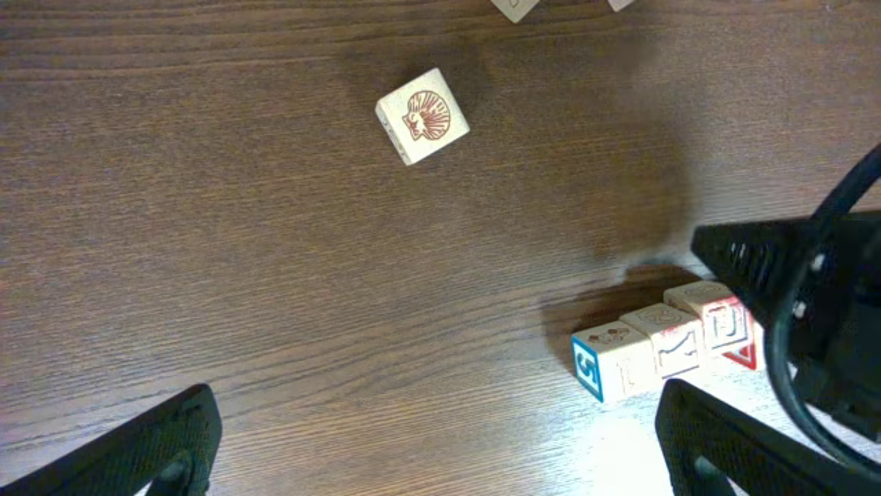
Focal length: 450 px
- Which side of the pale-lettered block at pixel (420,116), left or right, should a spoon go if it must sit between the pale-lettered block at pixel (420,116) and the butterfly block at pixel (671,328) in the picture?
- Right
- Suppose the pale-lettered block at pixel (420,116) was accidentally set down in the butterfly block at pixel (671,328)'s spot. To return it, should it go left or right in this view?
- Left
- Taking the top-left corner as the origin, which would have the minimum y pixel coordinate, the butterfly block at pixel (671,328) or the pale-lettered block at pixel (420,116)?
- The pale-lettered block
